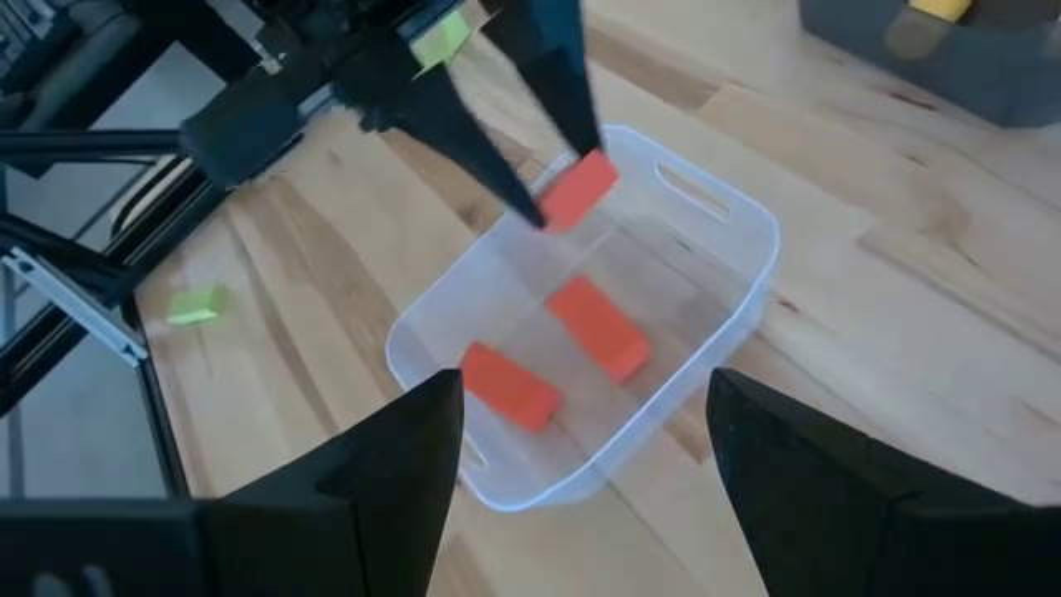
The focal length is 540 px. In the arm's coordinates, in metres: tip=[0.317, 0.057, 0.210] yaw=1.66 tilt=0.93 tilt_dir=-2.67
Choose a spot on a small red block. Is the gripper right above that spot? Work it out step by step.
Small red block: at (581, 188)
Where the gripper would land: (742, 508)
Offset right in the image: about -0.019 m
Offset up in the image: about 0.097 m
Image right, in the arm's axes = (cos(yaw), sin(yaw)) = (cos(1.66), sin(1.66)) = (-0.089, 0.996)
Image up, in the arm's axes = (-sin(yaw), cos(yaw)) = (-0.996, -0.089)
Move = offset right * image right + offset up * image up = -0.019 * (-0.089, 0.996) + 0.097 * (-0.996, -0.089) = (-0.095, -0.028) m
New position = tip + move = (0.317, 0.057) + (-0.095, -0.028) = (0.222, 0.029) m
Distance to move = sqrt((-0.095)^2 + (-0.028)^2) = 0.099 m
Lined up (within 0.02 m)? 0.099 >= 0.02, so no
